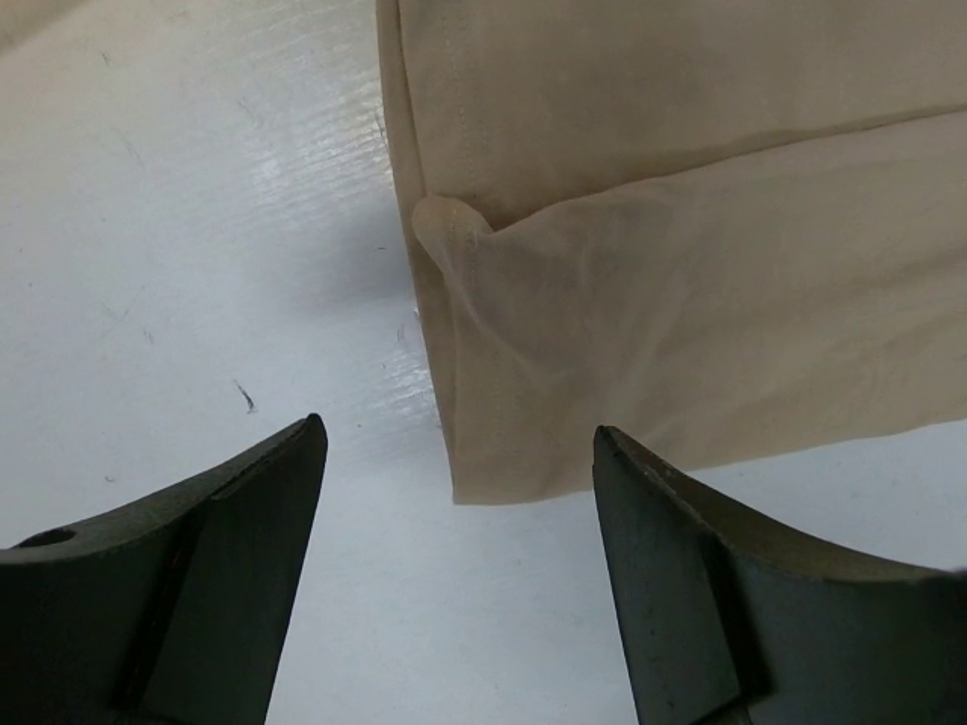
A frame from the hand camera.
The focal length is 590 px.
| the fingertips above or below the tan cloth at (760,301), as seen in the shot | below |
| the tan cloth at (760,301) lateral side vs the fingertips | right |
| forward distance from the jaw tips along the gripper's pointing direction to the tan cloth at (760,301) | 6.5 cm |
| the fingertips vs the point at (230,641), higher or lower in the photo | higher |
